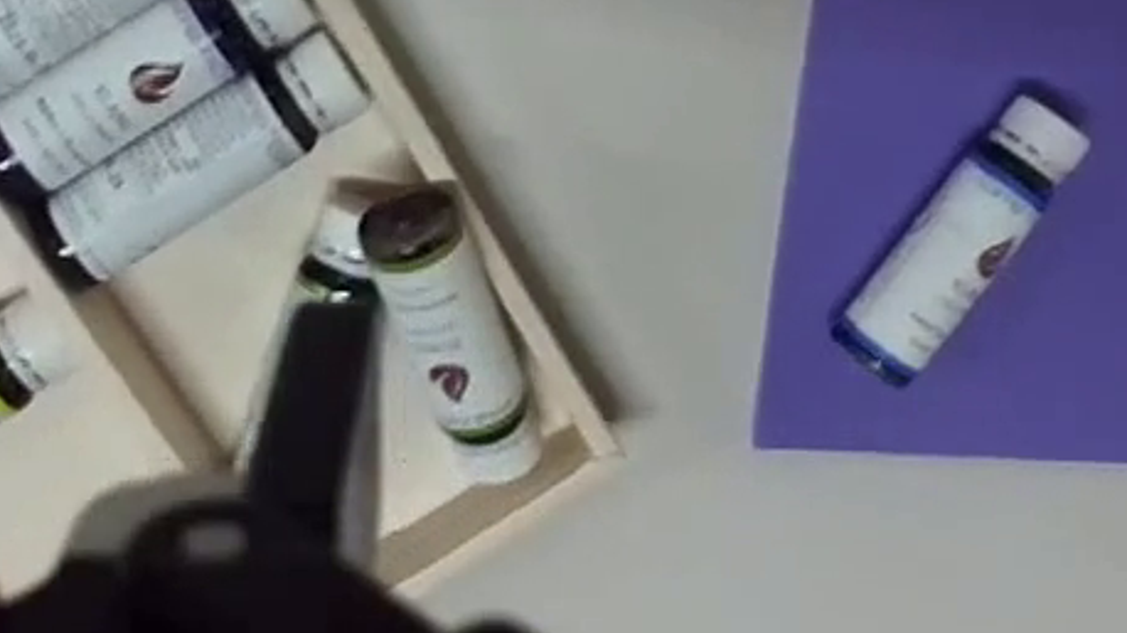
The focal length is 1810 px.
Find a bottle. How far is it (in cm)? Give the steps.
Location: (212, 156)
Edge pixels: (49, 256), (349, 67)
Span in pixels = √((349 − 49)² + (256 − 67)²) = 355 px
Physical span ≈ 7.9 cm
Depth = focal length × physical span / span in pixels = 1810 × 7.9 / 355 = 40.3 cm
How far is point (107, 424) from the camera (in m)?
0.437
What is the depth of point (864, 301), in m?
0.456
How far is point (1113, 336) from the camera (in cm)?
48.9
